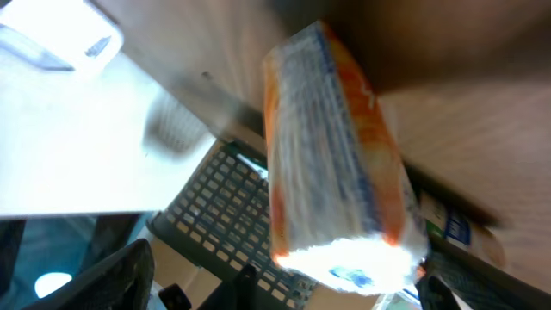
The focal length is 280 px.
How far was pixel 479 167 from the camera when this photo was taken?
0.116m

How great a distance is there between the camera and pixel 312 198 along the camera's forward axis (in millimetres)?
74

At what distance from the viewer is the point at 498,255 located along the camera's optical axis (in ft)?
0.523

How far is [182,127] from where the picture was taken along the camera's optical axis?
0.841m

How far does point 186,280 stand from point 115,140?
662 millimetres

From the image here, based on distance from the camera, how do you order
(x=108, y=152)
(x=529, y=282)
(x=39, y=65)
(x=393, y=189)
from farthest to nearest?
1. (x=108, y=152)
2. (x=39, y=65)
3. (x=529, y=282)
4. (x=393, y=189)

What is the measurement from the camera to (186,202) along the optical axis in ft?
2.078

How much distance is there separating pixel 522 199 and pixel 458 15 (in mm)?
100

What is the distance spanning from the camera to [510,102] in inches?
2.96

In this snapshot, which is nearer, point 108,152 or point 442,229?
point 442,229

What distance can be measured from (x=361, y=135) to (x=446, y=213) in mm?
125

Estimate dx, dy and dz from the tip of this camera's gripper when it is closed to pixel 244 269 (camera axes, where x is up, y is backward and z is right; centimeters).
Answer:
(-13.2, -30.5, -4.0)

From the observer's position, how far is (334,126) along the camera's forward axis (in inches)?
3.04

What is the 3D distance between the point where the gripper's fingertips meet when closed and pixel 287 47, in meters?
0.073

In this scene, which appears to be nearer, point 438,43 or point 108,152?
point 438,43

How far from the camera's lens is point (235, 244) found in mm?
608

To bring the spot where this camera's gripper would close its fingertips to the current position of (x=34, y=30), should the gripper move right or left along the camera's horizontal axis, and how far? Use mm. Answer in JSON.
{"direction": "left", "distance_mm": 215}

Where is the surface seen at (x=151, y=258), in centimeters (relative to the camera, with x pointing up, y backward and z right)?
(-3.4, -8.9, -3.9)

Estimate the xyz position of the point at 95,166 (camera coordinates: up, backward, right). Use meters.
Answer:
(-0.030, -0.628, -0.403)

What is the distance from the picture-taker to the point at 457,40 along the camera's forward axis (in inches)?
2.67

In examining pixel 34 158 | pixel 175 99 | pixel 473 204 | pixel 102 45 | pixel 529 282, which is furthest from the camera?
pixel 175 99

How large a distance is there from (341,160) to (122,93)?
60.2 centimetres

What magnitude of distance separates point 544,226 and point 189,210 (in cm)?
59.7

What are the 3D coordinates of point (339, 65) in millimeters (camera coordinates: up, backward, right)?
(27, -86, 20)

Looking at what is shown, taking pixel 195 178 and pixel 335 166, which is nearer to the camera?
pixel 335 166

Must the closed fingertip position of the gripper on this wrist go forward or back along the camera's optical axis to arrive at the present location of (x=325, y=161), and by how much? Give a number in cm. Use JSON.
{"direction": "back", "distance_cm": 2.0}

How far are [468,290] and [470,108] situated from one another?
0.055 meters
